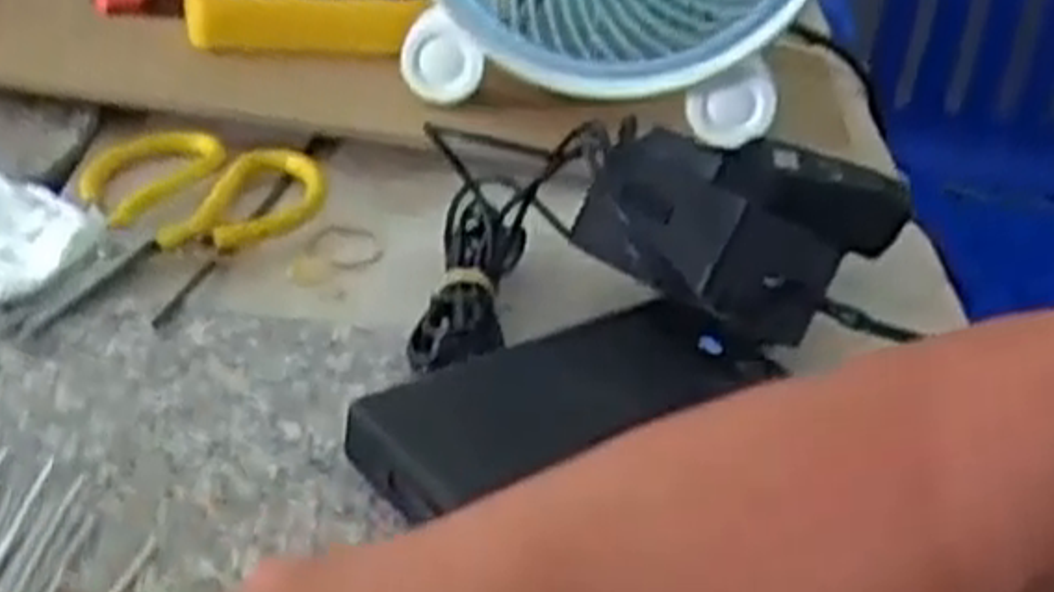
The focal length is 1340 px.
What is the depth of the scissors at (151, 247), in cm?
57.2
